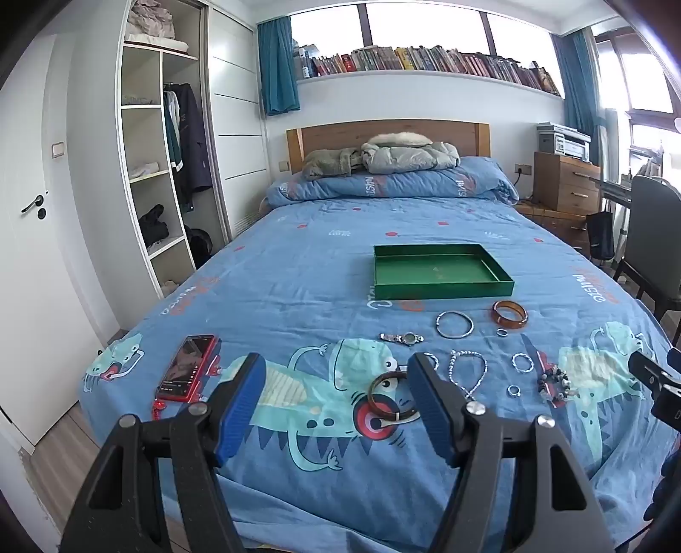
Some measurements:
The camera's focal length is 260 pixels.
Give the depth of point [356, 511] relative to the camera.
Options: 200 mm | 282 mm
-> 200 mm
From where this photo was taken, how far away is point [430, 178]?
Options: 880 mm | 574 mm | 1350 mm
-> 1350 mm
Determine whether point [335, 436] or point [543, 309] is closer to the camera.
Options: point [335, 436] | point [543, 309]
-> point [335, 436]
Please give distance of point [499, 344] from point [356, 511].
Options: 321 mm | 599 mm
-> 321 mm
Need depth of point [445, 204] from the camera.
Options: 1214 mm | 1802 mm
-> 1214 mm
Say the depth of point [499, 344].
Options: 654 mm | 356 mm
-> 356 mm
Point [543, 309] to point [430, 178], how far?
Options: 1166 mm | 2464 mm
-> 1166 mm
